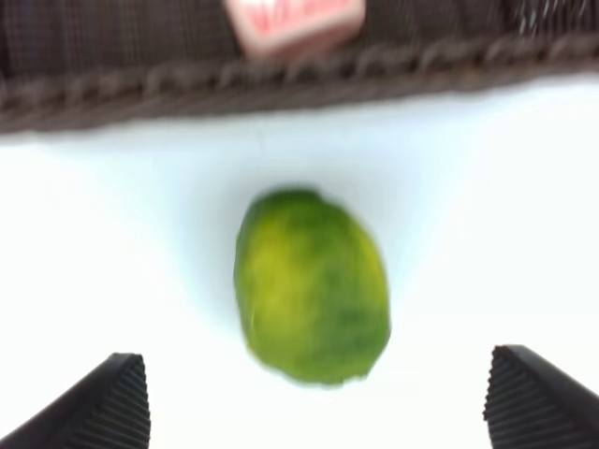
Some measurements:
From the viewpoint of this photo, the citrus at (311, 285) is 19.6 centimetres away.
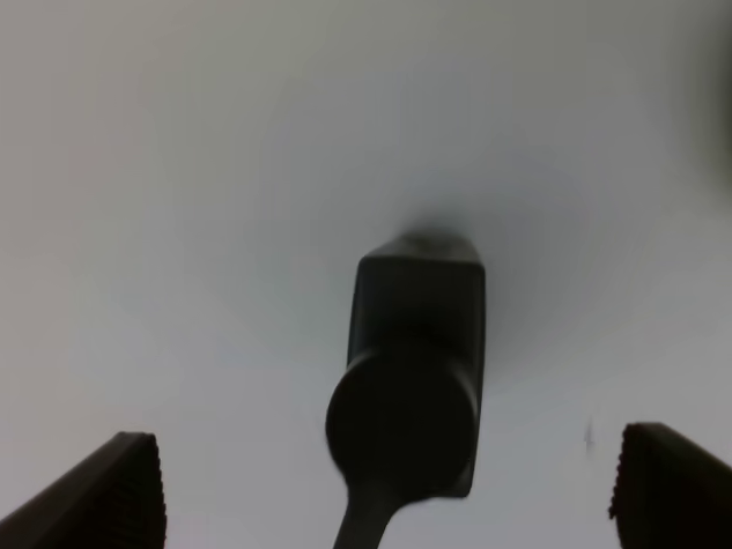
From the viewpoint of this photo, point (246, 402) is 28.1 centimetres away.
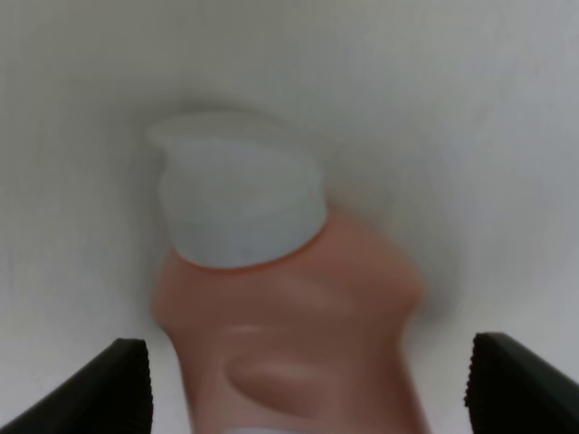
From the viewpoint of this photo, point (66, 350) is 12.1 centimetres away.
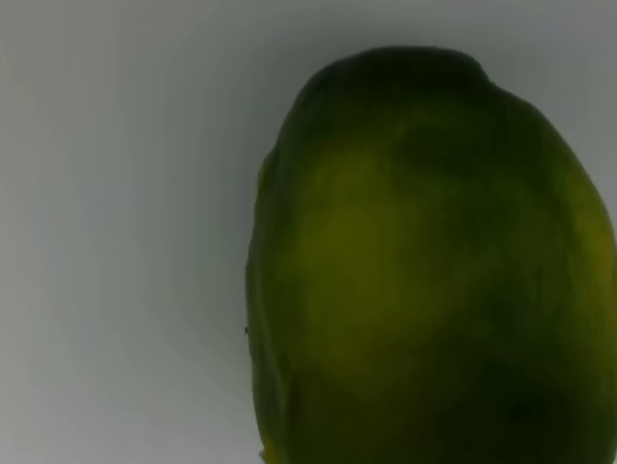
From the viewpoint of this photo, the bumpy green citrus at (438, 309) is 11.8 centimetres away.
